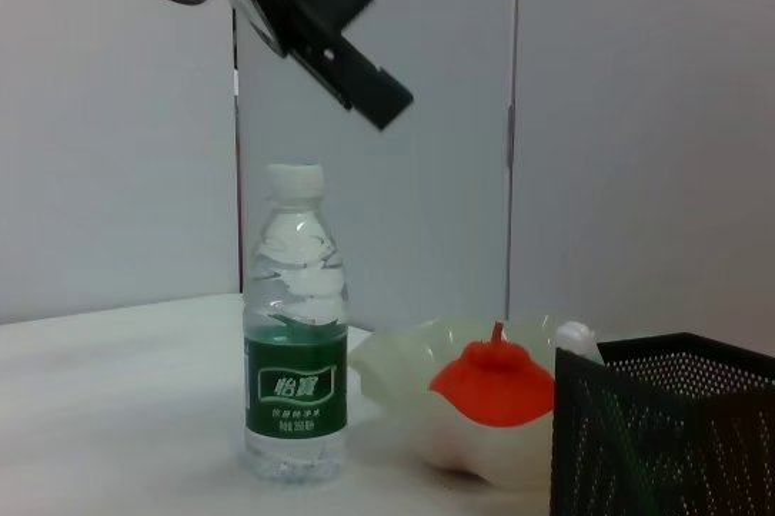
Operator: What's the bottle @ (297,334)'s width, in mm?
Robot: about 58 millimetres
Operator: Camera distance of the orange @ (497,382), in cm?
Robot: about 49.5 centimetres
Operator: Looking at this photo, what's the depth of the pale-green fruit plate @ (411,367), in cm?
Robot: about 59.2 centimetres
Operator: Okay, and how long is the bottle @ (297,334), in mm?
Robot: about 175 millimetres
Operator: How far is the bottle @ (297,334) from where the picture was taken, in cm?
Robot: about 47.1 centimetres
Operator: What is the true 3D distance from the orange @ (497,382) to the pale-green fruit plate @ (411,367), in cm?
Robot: about 10.4 centimetres
